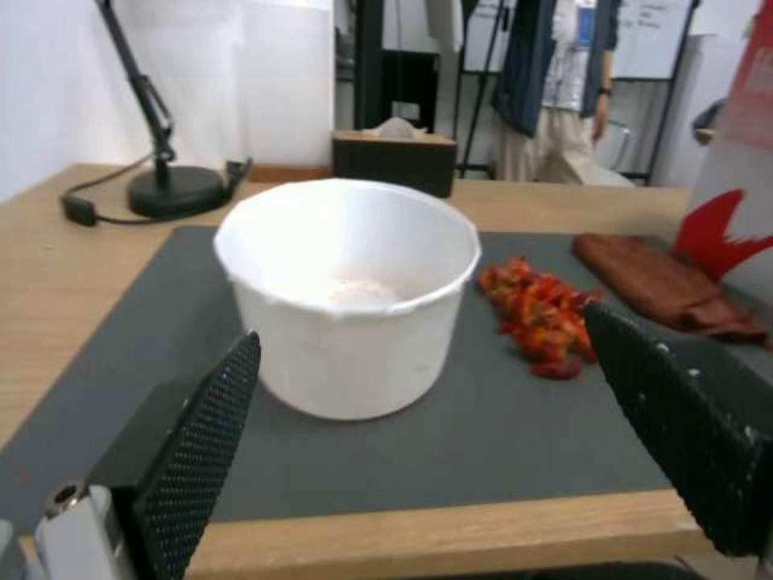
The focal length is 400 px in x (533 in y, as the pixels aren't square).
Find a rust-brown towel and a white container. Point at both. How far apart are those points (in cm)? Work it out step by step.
Rust-brown towel: at (664, 288), depth: about 51.0 cm
White container: at (347, 271), depth: about 46.8 cm
Offset in the image plane: about 40.9 cm
Depth offset = 51.0 - 46.8 = 4.2 cm
Total distance = sqrt(offset in the image plane^2 + depth offset^2) = sqrt(40.9^2 + 4.2^2) = 41.1 cm
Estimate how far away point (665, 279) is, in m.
0.527
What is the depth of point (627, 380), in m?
0.095
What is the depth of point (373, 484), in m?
0.276
